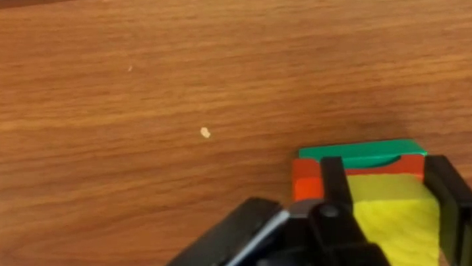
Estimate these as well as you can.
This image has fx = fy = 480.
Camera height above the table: 24.2 cm.
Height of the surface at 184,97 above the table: 0.0 cm.
